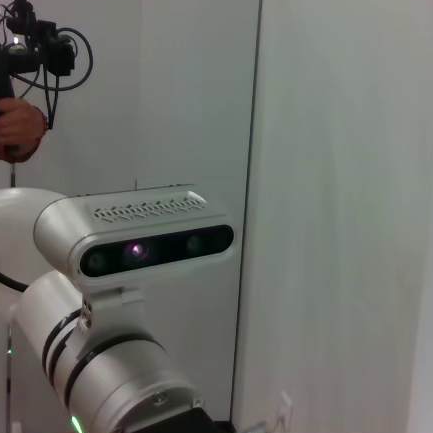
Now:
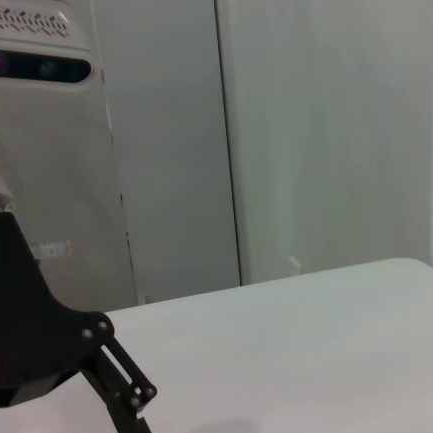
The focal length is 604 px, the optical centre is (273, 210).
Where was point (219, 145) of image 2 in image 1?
[233, 265]
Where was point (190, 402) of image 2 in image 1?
out of view
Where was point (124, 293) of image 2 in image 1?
hidden
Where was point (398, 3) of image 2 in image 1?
[411, 180]
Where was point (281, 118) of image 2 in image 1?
[294, 254]
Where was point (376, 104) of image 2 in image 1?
[382, 265]
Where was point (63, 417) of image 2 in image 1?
out of view
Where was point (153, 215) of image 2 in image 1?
[156, 323]
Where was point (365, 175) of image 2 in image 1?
[364, 330]
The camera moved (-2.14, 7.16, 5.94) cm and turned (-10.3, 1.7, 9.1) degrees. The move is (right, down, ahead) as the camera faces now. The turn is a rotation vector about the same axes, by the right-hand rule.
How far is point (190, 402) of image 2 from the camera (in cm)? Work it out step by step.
Match in image 1: out of view, so can't triangulate
Estimated depth ≈ 51.0 cm
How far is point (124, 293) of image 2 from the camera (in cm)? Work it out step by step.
Match in image 1: hidden, so can't triangulate
Estimated depth ≈ 254.9 cm
